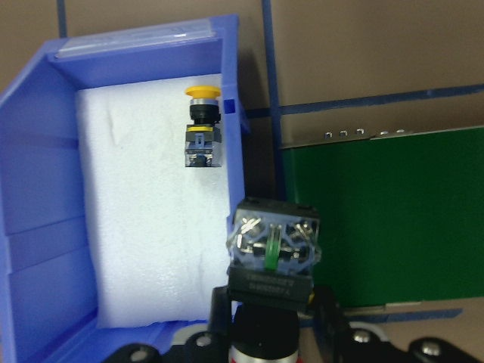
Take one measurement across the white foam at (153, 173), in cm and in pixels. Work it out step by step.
Physical size: about 25.3 cm
Endpoints: (147, 81), (164, 320)
Size in the image = sqrt((164 - 147)^2 + (320 - 81)^2) = 240 px
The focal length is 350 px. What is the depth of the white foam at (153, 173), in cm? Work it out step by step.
Depth = focal length * physical size / size in the image = 350 * 25.3 / 240 = 36.9 cm
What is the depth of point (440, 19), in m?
0.372
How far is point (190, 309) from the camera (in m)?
0.369
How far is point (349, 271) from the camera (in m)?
0.317
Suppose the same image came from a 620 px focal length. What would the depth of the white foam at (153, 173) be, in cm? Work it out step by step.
Depth = focal length * physical size / size in the image = 620 * 25.3 / 240 = 65.4 cm
